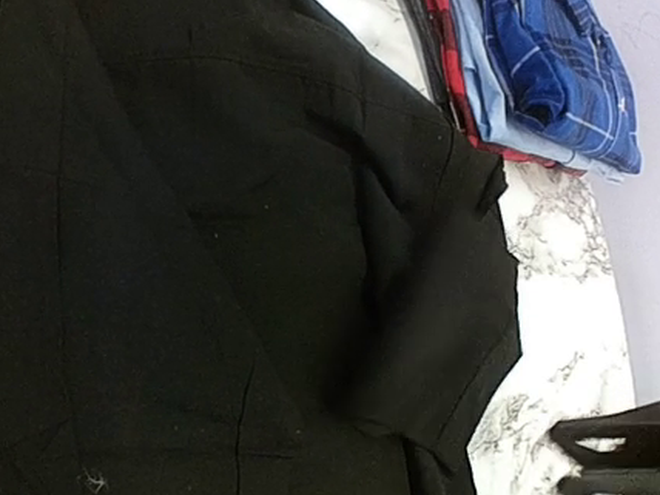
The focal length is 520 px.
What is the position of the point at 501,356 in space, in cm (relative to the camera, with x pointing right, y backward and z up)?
(12.7, -36.2, -7.8)

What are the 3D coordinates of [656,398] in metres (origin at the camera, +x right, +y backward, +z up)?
(0.468, -0.620, -0.204)

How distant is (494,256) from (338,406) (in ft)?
0.524

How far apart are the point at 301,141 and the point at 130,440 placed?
18.7 cm

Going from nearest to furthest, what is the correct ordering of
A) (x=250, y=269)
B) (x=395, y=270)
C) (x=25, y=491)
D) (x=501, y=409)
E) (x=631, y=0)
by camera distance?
(x=25, y=491) < (x=250, y=269) < (x=395, y=270) < (x=501, y=409) < (x=631, y=0)

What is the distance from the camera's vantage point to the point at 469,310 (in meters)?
0.326

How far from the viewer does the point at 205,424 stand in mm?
222

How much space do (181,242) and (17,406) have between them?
0.102 metres

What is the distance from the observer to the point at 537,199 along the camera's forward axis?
1.675 feet

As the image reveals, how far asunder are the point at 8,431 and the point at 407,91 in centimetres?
30.0

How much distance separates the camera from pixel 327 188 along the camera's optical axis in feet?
1.011

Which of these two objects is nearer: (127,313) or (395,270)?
(127,313)

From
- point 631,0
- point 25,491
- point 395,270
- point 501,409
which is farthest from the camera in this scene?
point 631,0

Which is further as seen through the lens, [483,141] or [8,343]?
[483,141]

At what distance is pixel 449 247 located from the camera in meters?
0.336

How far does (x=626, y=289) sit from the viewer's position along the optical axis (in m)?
0.652

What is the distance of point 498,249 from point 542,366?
0.503ft

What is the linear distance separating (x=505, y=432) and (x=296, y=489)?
0.214 m

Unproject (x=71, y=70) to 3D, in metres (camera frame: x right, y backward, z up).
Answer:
(-0.116, -0.209, 0.083)

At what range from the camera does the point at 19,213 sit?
0.186 meters

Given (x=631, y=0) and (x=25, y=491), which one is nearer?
(x=25, y=491)

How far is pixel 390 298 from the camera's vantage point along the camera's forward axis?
0.305m

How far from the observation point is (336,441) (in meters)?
0.274
